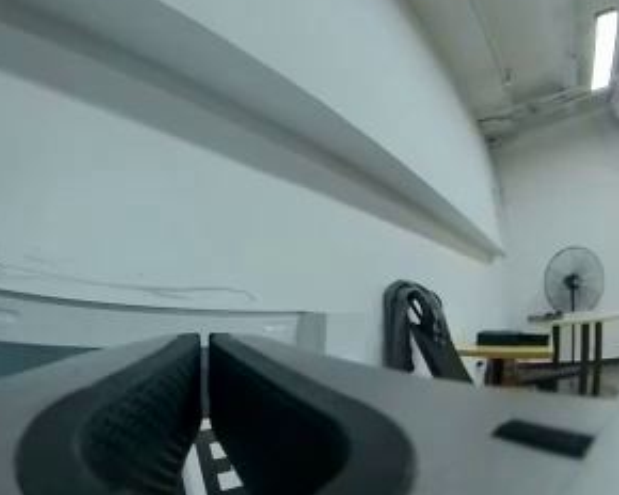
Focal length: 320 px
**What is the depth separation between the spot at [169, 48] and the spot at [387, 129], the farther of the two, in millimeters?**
576 millimetres

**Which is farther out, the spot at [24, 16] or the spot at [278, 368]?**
the spot at [24, 16]

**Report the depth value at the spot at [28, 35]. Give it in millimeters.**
305 millimetres

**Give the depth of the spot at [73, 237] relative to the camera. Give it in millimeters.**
411 millimetres

